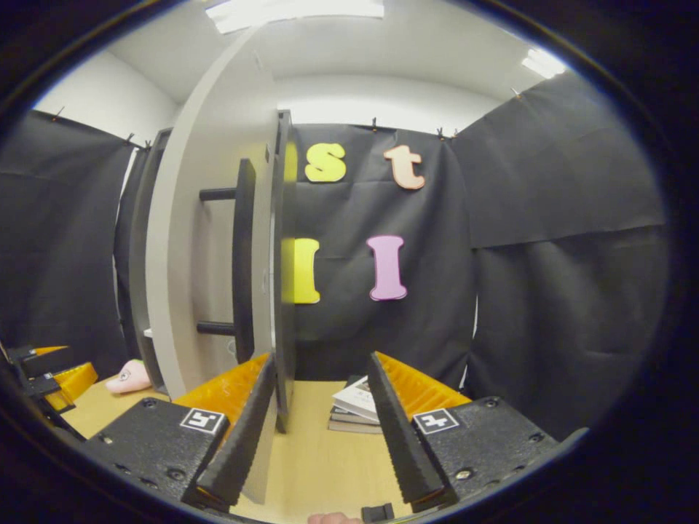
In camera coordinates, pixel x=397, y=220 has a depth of 96.0 cm.
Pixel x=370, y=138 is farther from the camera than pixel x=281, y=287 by 60.0 cm.
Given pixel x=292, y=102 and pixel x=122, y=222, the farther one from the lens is pixel x=292, y=102.
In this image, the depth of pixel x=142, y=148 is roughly 70.1 cm.
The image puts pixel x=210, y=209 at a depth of 14.3 cm.
